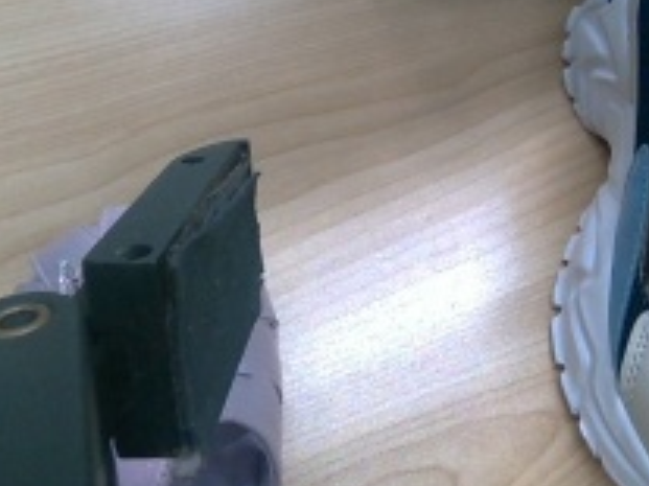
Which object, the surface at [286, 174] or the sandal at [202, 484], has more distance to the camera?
The surface at [286, 174].

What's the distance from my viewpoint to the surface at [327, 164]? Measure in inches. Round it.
9 in.

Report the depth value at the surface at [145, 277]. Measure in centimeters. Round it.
8 cm.

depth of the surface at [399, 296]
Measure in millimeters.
213 mm.

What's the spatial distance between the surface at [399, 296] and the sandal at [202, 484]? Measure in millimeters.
79 mm.

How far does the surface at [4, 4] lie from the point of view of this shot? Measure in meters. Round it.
0.25 m.

